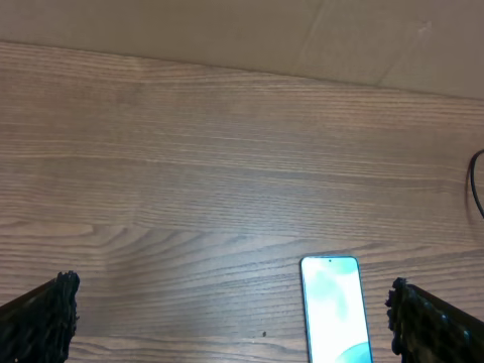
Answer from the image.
Query: Does the phone at (x=333, y=292) sit on the left-hand side of the gripper in this picture? Answer yes or no.
Result: No.
Query: Depth of the phone at (x=333, y=292) from the viewer? A rough figure will do.
Result: About 40 centimeters.
